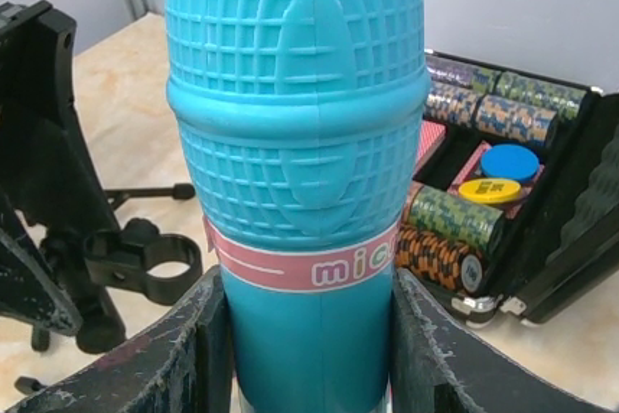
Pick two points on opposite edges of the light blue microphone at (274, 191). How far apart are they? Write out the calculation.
Actual size ≈ 3.6 cm
Endpoints: (198, 193), (406, 189)
Size in the image = √((406 - 198)² + (193 - 189)²) = 208 px
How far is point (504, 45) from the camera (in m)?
0.653
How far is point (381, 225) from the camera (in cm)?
11.1
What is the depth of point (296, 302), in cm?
11.2
